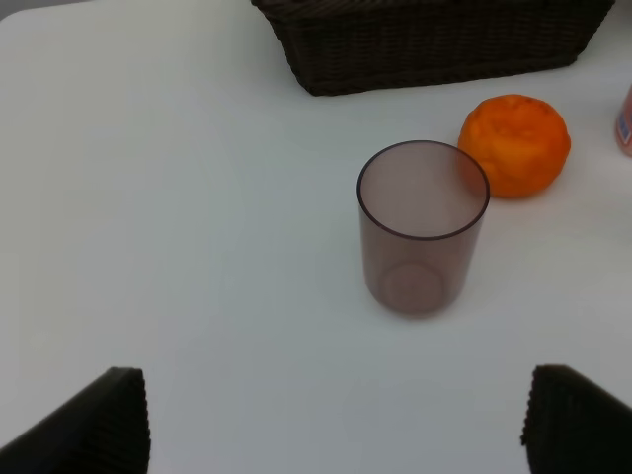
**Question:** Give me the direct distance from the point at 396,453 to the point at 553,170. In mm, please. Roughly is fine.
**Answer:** about 222 mm

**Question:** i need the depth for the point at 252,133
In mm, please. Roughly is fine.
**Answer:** about 499 mm

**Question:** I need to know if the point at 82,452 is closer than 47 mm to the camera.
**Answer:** no

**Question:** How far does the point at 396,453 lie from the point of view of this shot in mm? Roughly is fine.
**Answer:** about 347 mm

